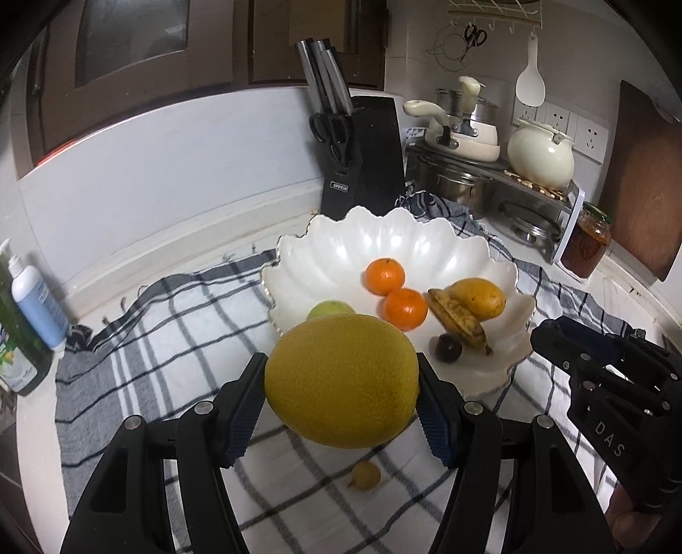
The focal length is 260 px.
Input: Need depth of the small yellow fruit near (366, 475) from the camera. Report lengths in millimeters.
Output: 155 mm
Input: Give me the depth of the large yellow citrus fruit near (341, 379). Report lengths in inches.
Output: 3.1 in
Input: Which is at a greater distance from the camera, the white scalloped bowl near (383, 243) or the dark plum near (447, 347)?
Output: The white scalloped bowl
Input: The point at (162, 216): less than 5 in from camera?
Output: No
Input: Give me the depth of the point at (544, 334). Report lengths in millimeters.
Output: 131 mm
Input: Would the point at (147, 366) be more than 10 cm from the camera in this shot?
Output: Yes
